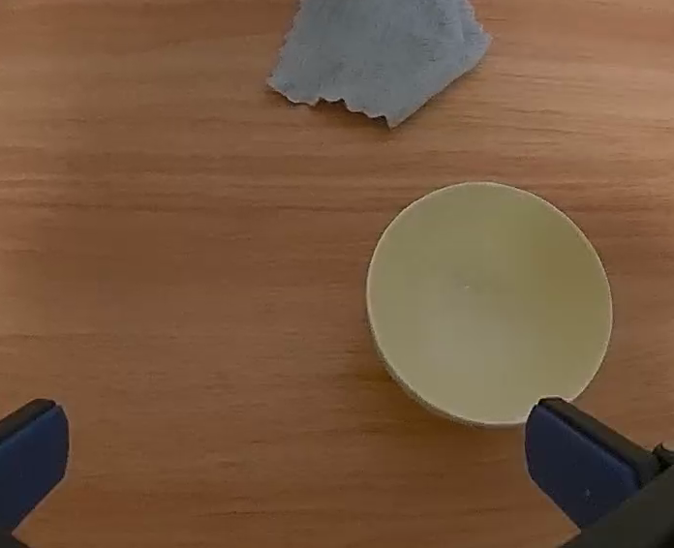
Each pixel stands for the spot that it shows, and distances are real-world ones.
The distance from pixel (548, 412) to pixel (443, 17) is 356 millimeters.
The picture puts pixel (548, 412) at a depth of 131 millimeters.
Going straight from pixel (135, 302) to pixel (456, 71) covers 233 millimeters.
The distance from pixel (604, 328) to pixel (302, 299) is 153 millimeters.
Looking at pixel (604, 328) and pixel (456, 71), what sits nearer the lens is pixel (604, 328).
